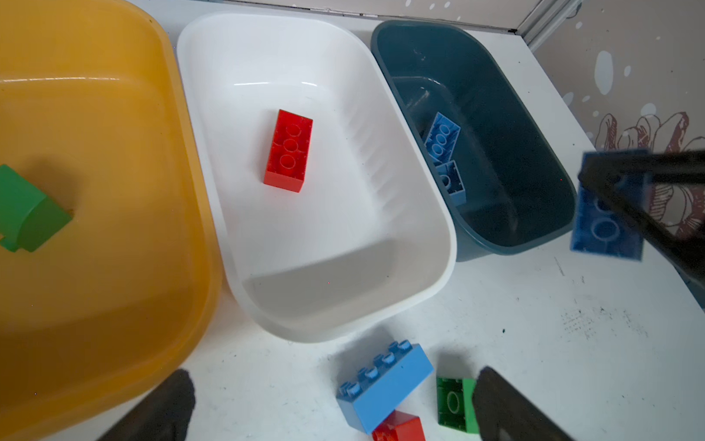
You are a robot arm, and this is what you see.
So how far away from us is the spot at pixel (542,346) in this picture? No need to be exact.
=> 0.30m
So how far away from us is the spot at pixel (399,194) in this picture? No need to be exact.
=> 0.26m
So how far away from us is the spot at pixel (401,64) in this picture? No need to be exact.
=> 0.35m
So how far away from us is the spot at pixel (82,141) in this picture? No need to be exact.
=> 0.20m
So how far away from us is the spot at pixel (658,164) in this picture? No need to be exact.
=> 0.18m
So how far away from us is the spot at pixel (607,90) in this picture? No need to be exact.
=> 0.52m
